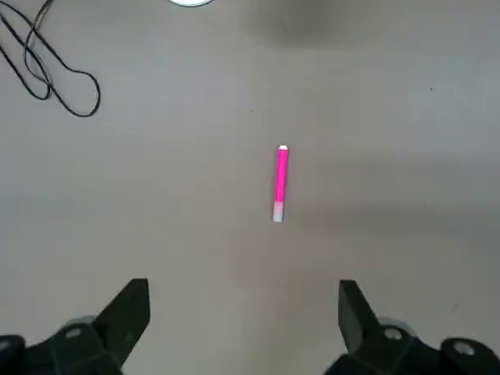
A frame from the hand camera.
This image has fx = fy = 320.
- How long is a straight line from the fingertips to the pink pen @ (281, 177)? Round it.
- ~41 centimeters
